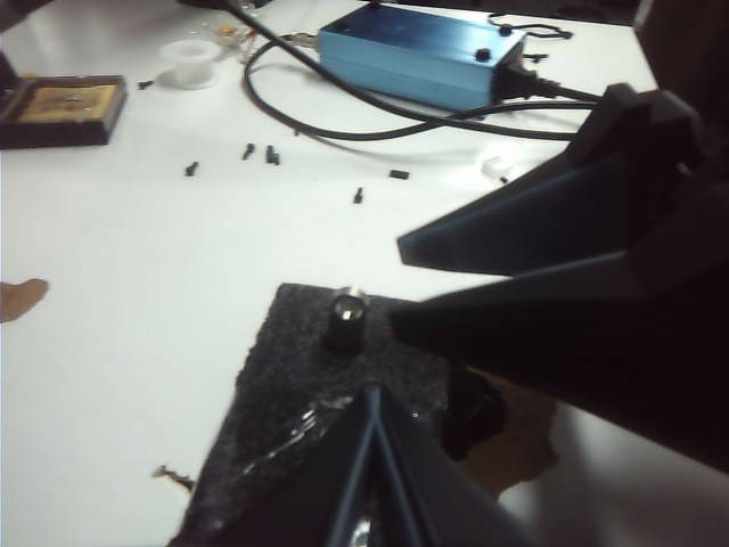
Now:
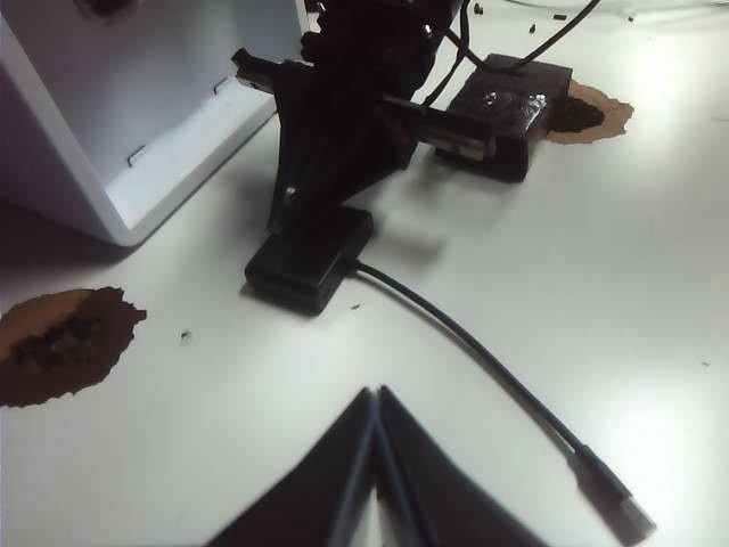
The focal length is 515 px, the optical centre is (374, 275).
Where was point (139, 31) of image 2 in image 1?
out of view
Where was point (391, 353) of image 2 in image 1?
out of view
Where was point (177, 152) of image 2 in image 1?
out of view
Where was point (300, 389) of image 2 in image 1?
out of view
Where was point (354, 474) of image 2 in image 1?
on the gripper
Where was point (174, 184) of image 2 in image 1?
out of view
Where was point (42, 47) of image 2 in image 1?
out of view
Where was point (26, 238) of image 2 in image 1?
out of view
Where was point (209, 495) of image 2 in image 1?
out of view
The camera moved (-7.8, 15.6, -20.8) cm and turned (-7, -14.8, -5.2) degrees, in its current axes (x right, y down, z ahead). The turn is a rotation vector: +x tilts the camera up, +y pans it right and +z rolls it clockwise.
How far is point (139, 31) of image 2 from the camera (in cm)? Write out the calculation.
In image 1: out of view, so can't triangulate
Depth ≈ 35.4 cm
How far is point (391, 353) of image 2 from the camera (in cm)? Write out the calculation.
In image 1: out of view, so can't triangulate
Depth ≈ 28.1 cm
